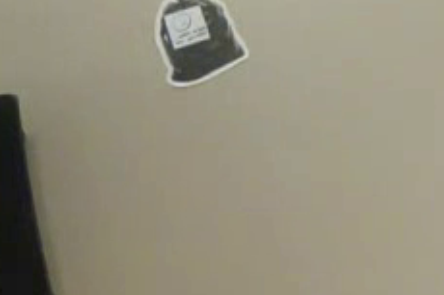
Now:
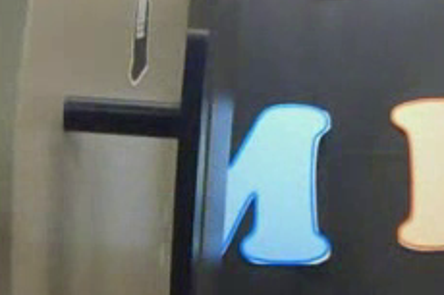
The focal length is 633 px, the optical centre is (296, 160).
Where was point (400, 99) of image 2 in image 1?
out of view
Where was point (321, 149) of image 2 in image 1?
out of view
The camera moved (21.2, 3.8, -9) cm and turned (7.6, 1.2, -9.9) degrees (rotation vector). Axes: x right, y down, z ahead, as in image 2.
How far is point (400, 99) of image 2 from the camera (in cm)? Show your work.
Same point in image 1: out of view, so can't triangulate
Depth by eye ≈ 111.4 cm
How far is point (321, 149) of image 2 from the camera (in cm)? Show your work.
Same point in image 1: out of view, so can't triangulate
Depth by eye ≈ 109.3 cm
